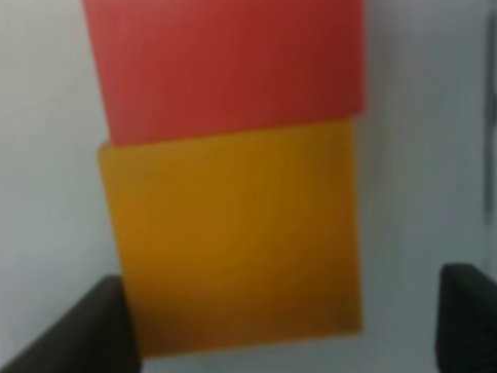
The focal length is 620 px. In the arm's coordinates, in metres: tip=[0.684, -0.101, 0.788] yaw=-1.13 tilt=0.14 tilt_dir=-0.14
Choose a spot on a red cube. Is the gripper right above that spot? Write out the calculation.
Red cube: at (218, 9)
Where the gripper would land: (273, 299)
Gap right in the image ≈ -0.011 m
Gap up in the image ≈ 0.056 m
Image right, in the arm's axes = (cos(yaw), sin(yaw)) = (cos(-1.13), sin(-1.13)) = (0.427, -0.904)
Image up, in the arm's axes = (-sin(yaw), cos(yaw)) = (0.904, 0.427)
Move = gap right * image right + gap up * image up = -0.011 * (0.427, -0.904) + 0.056 * (0.904, 0.427) = (0.046, 0.034) m
Target = tip + move = (0.684, -0.101) + (0.046, 0.034) = (0.730, -0.067) m
Distance to move = sqrt(0.046^2 + 0.034^2) = 0.057 m
Lined up (within 0.02 m)? 0.057 >= 0.02, so no
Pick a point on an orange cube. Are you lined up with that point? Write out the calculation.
Orange cube: at (238, 235)
Where the gripper would land: (273, 299)
Gap right in the image ≈ -0.008 m
Gap up in the image ≈ 0.021 m
Image right, in the arm's axes = (cos(yaw), sin(yaw)) = (cos(-1.13), sin(-1.13)) = (0.427, -0.904)
Image up, in the arm's axes = (-sin(yaw), cos(yaw)) = (0.904, 0.427)
Move = gap right * image right + gap up * image up = -0.008 * (0.427, -0.904) + 0.021 * (0.904, 0.427) = (0.016, 0.016) m
Target = tip + move = (0.684, -0.101) + (0.016, 0.016) = (0.700, -0.085) m
Distance to move = sqrt(0.016^2 + 0.016^2) = 0.023 m
Lined up (within 0.02 m)? 0.023 >= 0.02, so no
